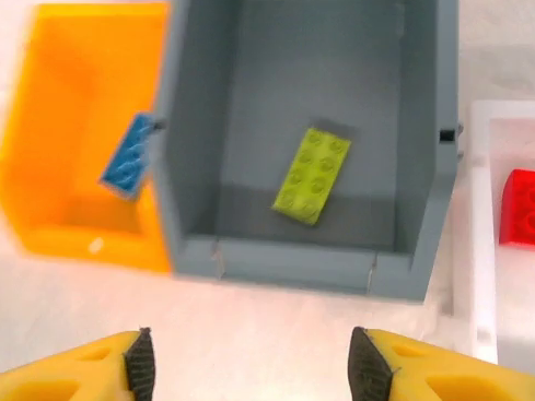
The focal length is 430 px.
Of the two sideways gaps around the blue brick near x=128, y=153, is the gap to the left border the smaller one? yes
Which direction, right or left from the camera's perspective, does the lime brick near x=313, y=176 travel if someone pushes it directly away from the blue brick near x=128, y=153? right
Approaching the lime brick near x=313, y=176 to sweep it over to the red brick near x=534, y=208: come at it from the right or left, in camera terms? left
